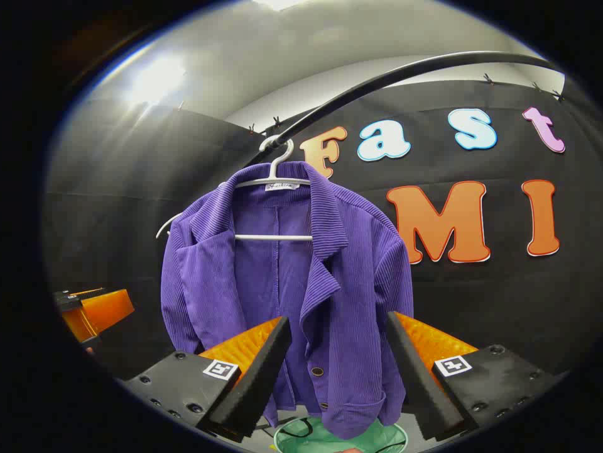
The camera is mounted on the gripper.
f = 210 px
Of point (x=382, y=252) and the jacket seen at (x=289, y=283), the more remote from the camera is the jacket seen at (x=289, y=283).
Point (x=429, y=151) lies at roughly fifty-five centimetres from the camera.
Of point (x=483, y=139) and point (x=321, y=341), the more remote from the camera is point (x=483, y=139).
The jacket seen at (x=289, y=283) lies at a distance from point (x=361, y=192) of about fifty-three centimetres.
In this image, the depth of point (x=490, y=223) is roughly forty-two centimetres.
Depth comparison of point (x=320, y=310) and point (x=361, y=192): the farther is point (x=361, y=192).
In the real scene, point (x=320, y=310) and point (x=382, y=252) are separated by twelve centimetres, point to point.
